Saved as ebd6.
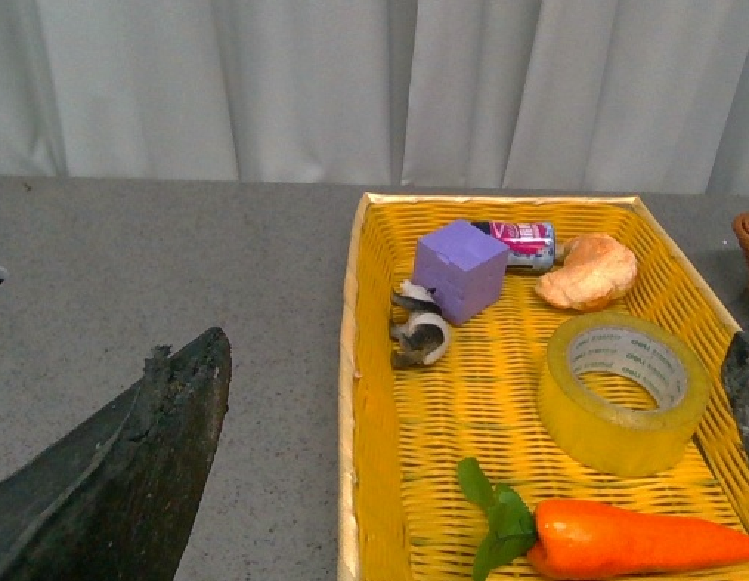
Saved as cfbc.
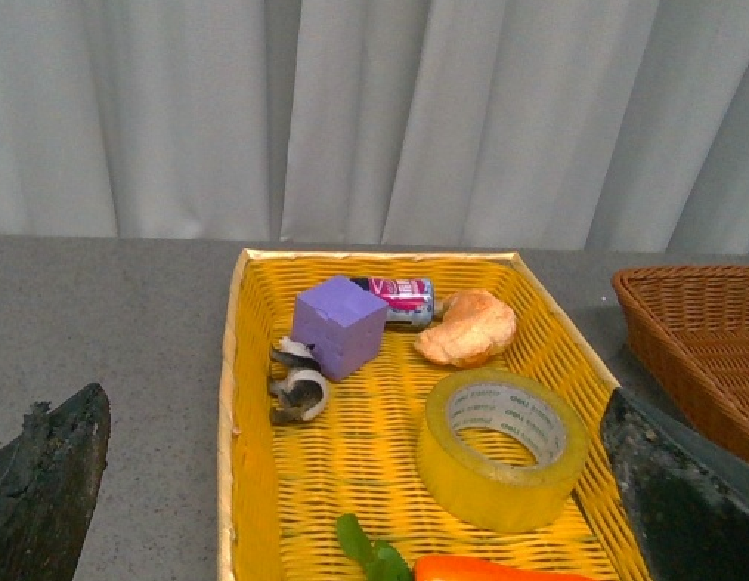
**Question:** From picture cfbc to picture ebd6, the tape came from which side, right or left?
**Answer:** Left.

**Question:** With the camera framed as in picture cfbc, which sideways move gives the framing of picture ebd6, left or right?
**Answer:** Left.

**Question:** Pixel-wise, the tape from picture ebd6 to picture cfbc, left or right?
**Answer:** Left.

